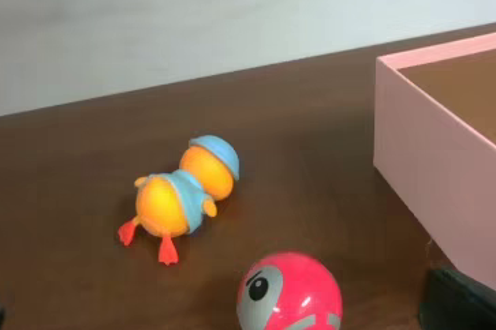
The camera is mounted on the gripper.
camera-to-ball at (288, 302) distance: 22.5 centimetres
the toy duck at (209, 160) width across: 5.3 centimetres
